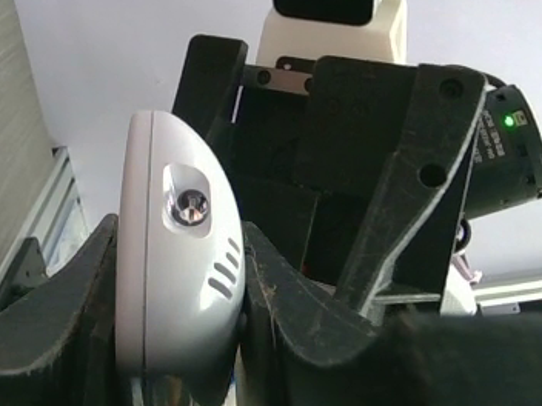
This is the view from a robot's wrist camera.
Work out how far the point at (233,280) is from the point at (150,76). (in centimeters) Leave out the unit.
Answer:
64.7
The point at (239,114): more than 50 cm from the lens or not? True or false?
Answer:
false
please estimate depth for the point at (222,3)
(in centimeters) Leave out the unit.
Answer:
67.3
In this photo, does the point at (150,76) lie less than 40 cm from the point the shot was taken from? True or false?
Answer:
false
Distance of the point at (108,322) from camera < 4 cm? True or false?
Answer:
false
Looking at this photo, what's the depth of the point at (405,139) (centimeters)? Leave out the unit.
Answer:
20.0
Give me the direct distance from the point at (239,114) to the point at (405,139). (in centimeters) Leave out the unit.
Answer:
7.2
